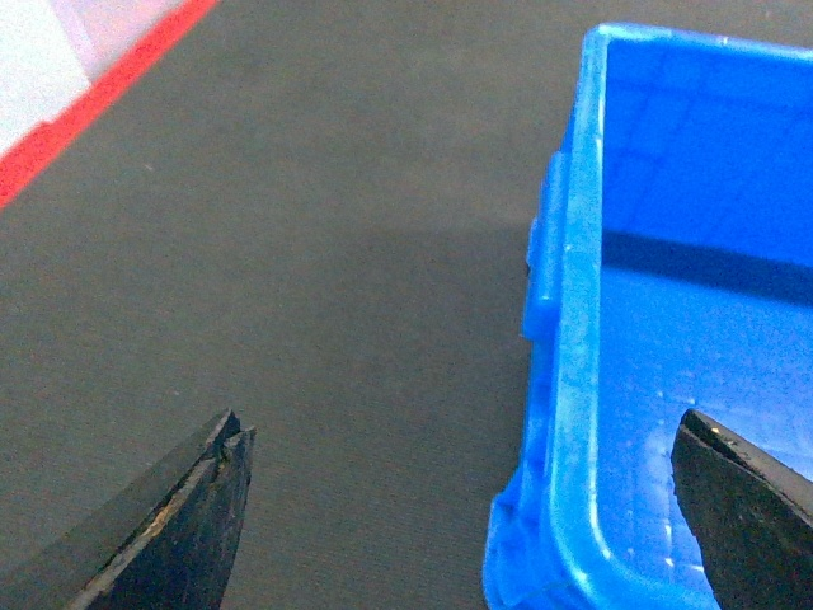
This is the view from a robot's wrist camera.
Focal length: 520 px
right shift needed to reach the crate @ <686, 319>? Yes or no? Yes.
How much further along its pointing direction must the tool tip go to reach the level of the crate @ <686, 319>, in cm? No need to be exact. About 26 centimetres.
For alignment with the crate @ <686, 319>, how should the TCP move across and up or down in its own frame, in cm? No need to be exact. 20 centimetres right and 13 centimetres down.
